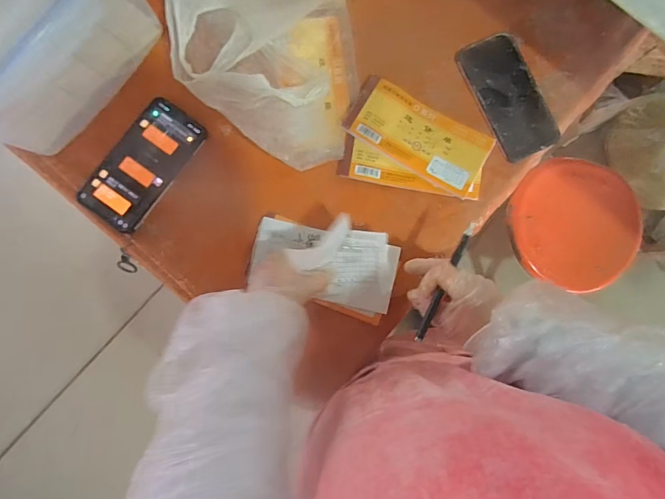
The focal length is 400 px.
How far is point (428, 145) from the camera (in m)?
0.49
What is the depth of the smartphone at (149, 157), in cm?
48.5
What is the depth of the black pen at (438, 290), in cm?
41.0
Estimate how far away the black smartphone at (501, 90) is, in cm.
51.4
